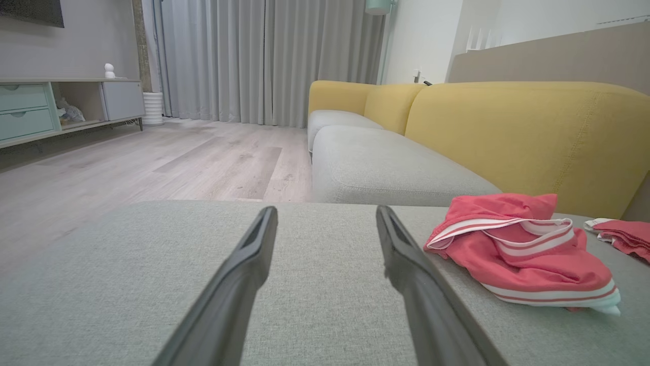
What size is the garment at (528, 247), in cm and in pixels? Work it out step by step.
Actual size ~ 17.7 cm
Edges: (429, 237), (593, 255)
Size in the image = sqrt((593 - 429)**2 + (255 - 237)**2) = 165 px
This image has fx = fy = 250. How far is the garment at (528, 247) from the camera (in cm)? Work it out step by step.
Distance = focal length * actual size / size in the image = 250 * 17.7 / 165 = 26.8 cm
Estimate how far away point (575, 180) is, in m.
0.642
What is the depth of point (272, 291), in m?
0.245
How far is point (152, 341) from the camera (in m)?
0.190
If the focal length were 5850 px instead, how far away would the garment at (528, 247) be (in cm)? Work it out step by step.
Distance = focal length * actual size / size in the image = 5850 * 17.7 / 165 = 627.5 cm
